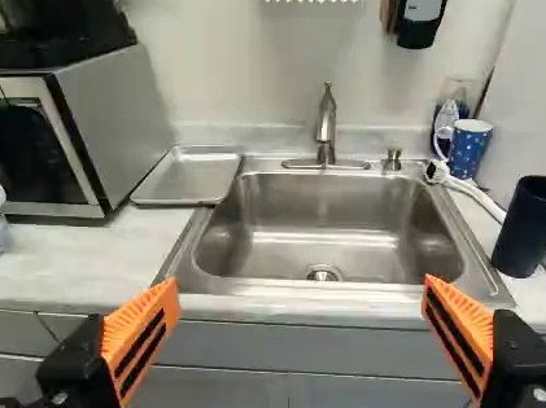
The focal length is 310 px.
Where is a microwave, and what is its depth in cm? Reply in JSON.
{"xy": [73, 135], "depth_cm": 57.9}
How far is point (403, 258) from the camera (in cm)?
87.6
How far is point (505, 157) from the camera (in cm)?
72.3
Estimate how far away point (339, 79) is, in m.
0.884
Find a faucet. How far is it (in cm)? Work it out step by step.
Pixel: (327, 161)
Edges: (326, 83), (326, 169)
Apparent size = 169 − 83 = 86 px
Real size ≈ 23.0 cm
Distance from the camera = focal length × real size ÷ apparent size = 310 × 23.0 ÷ 86 = 82.9 cm
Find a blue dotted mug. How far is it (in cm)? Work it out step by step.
Pixel: (471, 132)
Edges: (450, 172), (471, 119)
Apparent size = √((471 − 450)² + (172 − 119)²) = 57 px
Real size ≈ 14.2 cm
Distance from the camera = focal length × real size ÷ apparent size = 310 × 14.2 ÷ 57 = 77.2 cm
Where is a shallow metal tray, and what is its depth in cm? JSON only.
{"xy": [195, 175], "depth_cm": 87.3}
